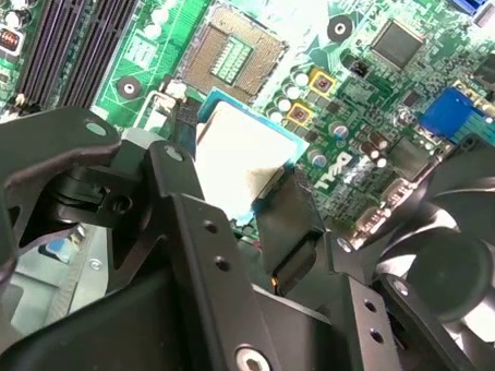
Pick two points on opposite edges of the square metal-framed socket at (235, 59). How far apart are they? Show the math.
Actual size ≈ 4.0 cm
Endpoints: (195, 36), (266, 78)
Size in pixels = √((266 − 195)² + (78 − 36)²) = 82 px
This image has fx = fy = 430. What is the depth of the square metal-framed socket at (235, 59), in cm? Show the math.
Depth = focal length × actual size ÷ size in pixels = 430 × 4.0 ÷ 82 = 21.0 cm
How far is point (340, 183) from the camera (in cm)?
25.4
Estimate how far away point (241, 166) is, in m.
0.15
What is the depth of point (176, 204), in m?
0.09
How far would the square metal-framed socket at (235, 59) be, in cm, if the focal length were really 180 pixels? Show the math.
Depth = focal length × actual size ÷ size in pixels = 180 × 4.0 ÷ 82 = 8.8 cm
